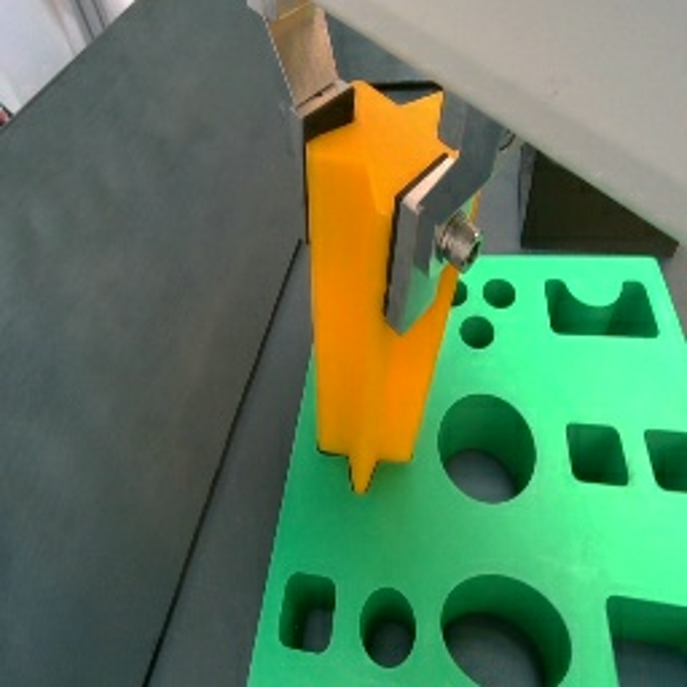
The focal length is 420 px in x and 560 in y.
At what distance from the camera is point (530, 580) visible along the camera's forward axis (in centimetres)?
19.9

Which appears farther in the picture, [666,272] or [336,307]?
[666,272]

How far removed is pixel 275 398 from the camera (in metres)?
0.338

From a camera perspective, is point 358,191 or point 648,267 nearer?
point 358,191

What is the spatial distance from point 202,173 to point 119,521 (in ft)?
0.731

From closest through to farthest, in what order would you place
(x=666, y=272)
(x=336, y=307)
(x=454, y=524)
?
(x=336, y=307)
(x=454, y=524)
(x=666, y=272)

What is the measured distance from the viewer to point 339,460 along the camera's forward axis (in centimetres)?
24.6

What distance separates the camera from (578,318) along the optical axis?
28.3cm

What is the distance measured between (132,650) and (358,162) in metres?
0.247

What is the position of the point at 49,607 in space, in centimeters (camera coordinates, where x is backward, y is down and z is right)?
(-22.4, 10.6, -15.4)

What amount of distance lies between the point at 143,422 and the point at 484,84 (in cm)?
27.1

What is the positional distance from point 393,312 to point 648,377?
19.2 cm

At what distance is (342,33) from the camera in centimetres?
56.2

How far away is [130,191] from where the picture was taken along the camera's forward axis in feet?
1.041

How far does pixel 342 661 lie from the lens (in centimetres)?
19.5

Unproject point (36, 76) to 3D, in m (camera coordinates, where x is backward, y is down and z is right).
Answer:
(-0.780, -0.380, -0.561)

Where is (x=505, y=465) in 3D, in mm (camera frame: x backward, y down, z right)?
(-275, 59, 112)

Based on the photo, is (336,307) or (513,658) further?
(513,658)

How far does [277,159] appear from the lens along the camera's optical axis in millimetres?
428

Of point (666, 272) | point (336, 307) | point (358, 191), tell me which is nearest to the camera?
point (358, 191)

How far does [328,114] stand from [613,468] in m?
0.216

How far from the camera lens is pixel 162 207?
33.1 centimetres
